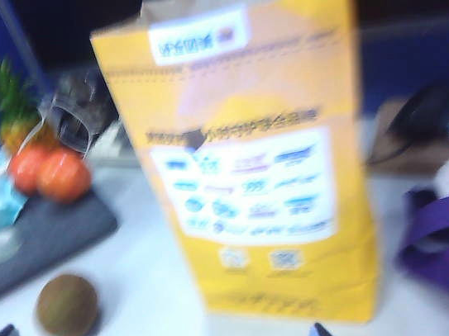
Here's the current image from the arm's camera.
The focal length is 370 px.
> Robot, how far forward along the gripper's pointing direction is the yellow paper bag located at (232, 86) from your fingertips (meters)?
about 0.147 m
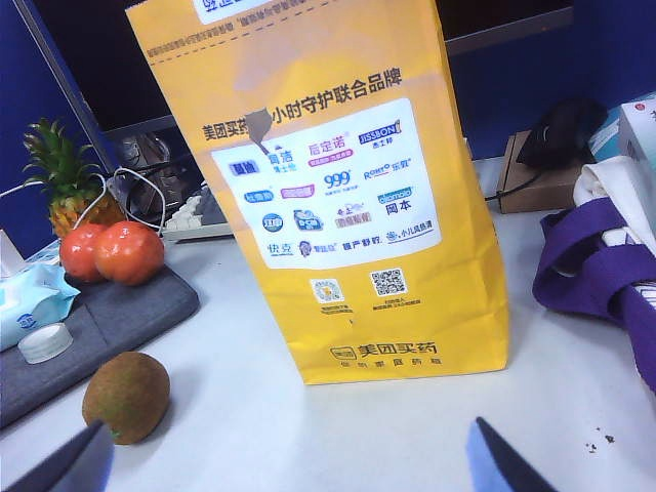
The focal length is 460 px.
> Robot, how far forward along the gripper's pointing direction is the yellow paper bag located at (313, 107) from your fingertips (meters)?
about 0.175 m
